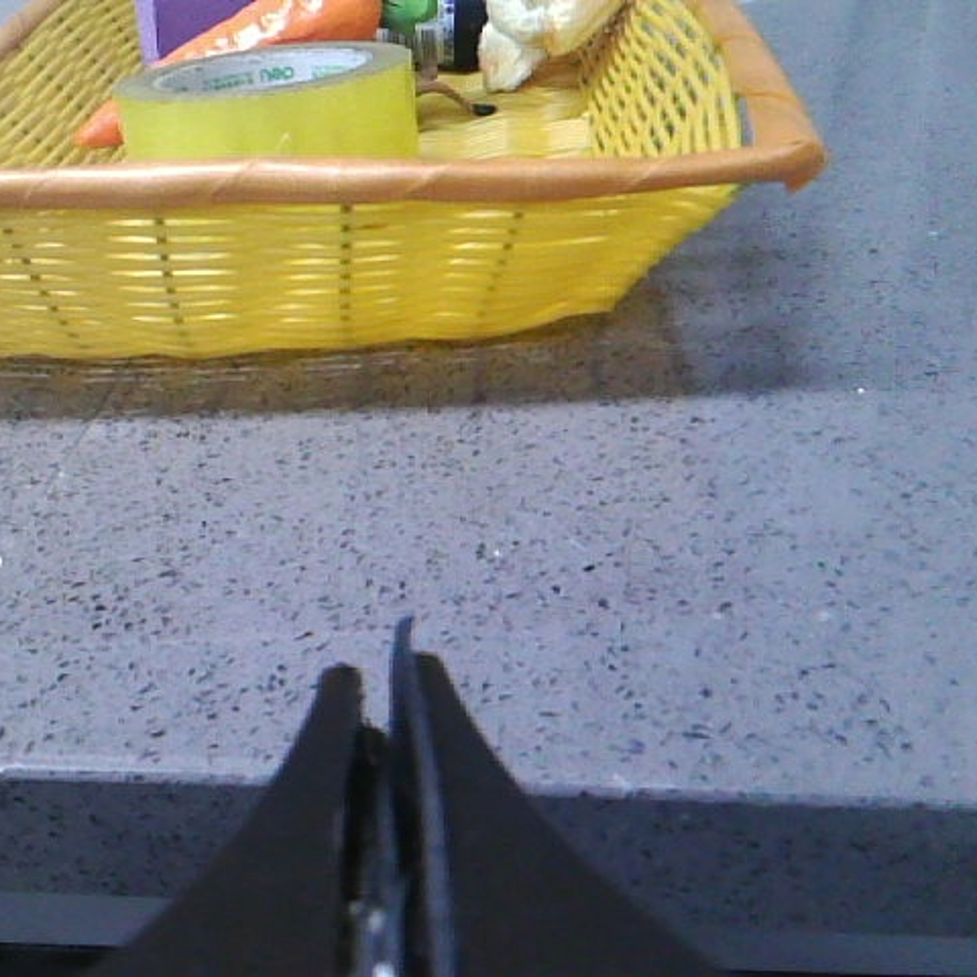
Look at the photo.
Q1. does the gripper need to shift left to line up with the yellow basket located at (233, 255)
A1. yes

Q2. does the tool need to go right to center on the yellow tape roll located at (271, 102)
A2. no

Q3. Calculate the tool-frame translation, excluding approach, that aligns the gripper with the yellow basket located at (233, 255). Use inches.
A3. Aligning the claw with the yellow basket located at (233, 255) in the tool frame takes 1.5 in to the left and 1.2 in up.

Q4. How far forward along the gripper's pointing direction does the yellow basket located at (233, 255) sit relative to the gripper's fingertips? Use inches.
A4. 6.3 in in the pointing direction.

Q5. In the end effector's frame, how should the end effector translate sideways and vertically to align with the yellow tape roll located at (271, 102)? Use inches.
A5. Move 1.4 in to the left and 2.6 in up.

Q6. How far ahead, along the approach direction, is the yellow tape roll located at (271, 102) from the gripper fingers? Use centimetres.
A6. Roughly 24.9 cm.

